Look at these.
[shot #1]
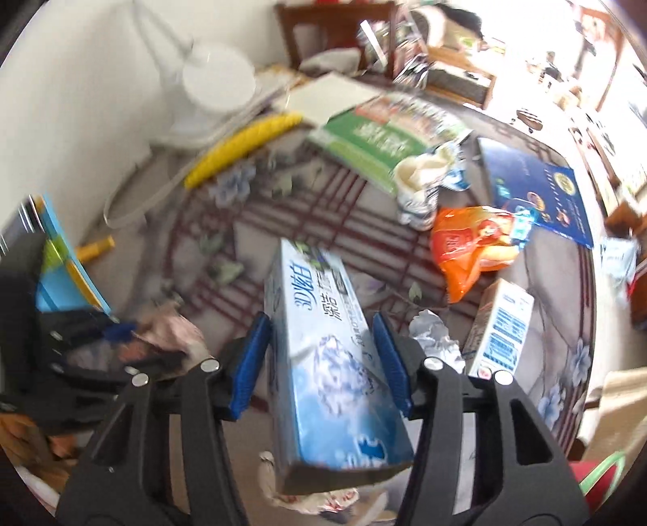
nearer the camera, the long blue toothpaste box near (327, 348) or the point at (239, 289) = the long blue toothpaste box near (327, 348)
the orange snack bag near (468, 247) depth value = 22.7 cm
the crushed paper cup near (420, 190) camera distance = 21.5 cm
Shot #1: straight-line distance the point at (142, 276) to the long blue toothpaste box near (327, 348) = 31.1 cm
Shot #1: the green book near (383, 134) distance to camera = 35.2 cm
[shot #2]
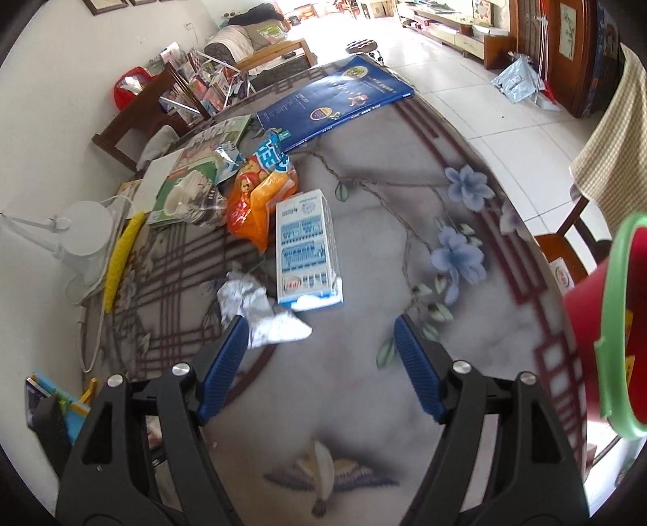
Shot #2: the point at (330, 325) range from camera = 22.7 cm
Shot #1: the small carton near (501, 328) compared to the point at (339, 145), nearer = the small carton near (501, 328)
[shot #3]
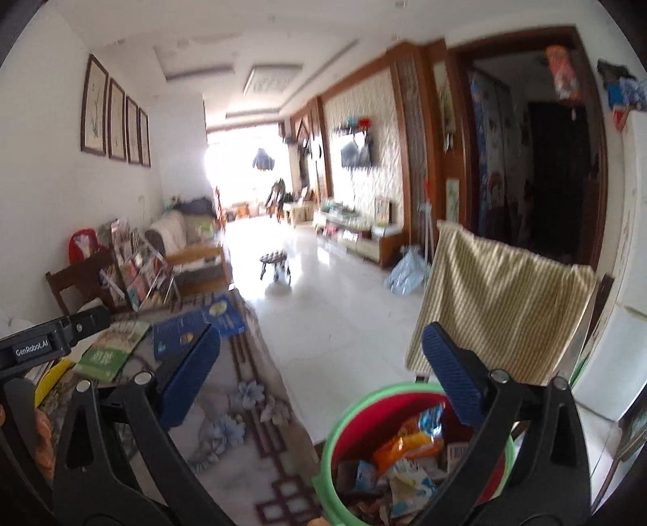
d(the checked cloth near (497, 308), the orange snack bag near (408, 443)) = 32.5 cm
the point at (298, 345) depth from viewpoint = 161.9 cm
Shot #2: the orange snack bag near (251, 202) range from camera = 27.4 cm
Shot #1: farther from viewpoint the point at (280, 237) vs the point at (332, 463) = the point at (280, 237)
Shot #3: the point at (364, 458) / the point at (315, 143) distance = 449.8 cm
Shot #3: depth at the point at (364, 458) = 28.5 cm
